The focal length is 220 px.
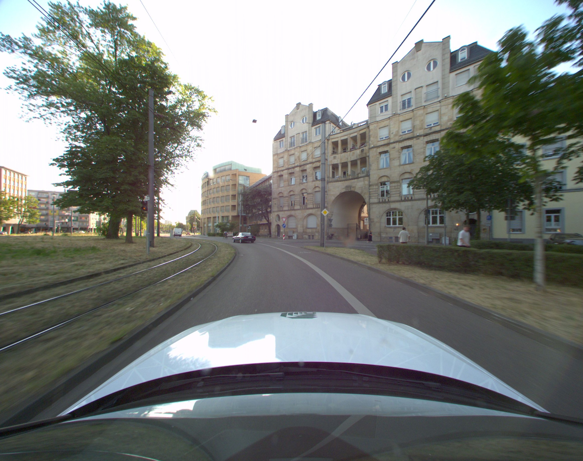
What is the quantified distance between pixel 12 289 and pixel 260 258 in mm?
8531

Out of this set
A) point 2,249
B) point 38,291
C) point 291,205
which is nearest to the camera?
point 38,291

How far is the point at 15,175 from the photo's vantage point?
78.1 m

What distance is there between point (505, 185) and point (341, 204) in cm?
2709

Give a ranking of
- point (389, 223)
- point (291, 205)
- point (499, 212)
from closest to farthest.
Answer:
point (499, 212)
point (389, 223)
point (291, 205)

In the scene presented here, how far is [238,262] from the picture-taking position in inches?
436

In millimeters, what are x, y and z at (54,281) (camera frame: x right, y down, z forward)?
(-6505, 1395, 5890)

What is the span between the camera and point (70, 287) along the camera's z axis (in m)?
5.83

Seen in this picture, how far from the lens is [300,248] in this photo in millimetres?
18617

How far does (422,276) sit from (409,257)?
2.38m

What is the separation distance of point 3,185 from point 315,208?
354ft

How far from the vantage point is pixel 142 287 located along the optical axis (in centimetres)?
585

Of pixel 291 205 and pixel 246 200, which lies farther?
pixel 246 200

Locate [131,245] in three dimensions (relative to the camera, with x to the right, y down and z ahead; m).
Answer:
(-12.28, 1.21, 16.28)

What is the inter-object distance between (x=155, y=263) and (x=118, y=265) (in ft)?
4.99

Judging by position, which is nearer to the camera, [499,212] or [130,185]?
[130,185]

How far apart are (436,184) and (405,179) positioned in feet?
60.4

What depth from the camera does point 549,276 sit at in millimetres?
5399

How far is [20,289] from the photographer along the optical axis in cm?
510

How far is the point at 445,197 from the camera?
11.7 m

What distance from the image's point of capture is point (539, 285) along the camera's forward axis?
4688 millimetres

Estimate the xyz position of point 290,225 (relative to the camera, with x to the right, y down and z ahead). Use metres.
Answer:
(-0.96, -0.62, 42.52)
